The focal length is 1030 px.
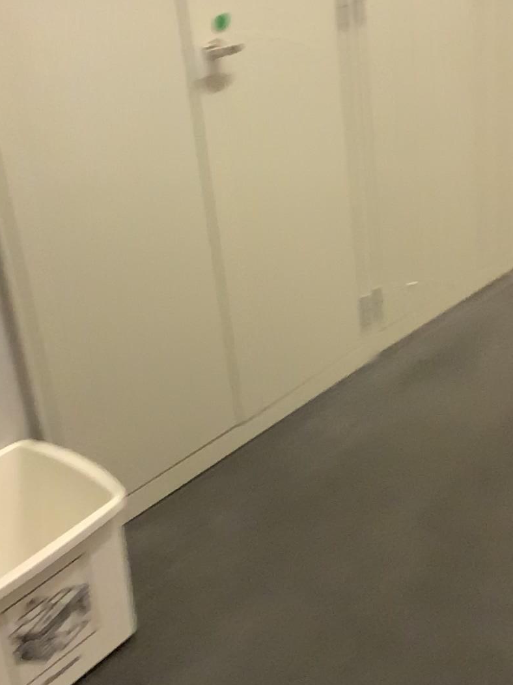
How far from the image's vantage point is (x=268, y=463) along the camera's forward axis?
243 cm

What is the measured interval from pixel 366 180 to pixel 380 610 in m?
1.09

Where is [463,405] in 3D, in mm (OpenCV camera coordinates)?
(505, 151, 2549)

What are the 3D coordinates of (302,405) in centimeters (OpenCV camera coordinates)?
(11, 15, 261)

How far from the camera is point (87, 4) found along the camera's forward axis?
1.86 m

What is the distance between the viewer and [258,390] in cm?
251

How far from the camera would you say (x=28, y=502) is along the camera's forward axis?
81.0 inches

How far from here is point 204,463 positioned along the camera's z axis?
242 centimetres

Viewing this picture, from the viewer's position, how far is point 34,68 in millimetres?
1821

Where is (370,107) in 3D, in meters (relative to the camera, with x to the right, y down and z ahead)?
(0.28, -0.58, 2.52)

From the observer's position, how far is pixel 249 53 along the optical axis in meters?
2.17

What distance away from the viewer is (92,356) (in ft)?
6.96

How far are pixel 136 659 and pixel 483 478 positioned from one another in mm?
833

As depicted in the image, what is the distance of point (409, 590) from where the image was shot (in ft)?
6.62
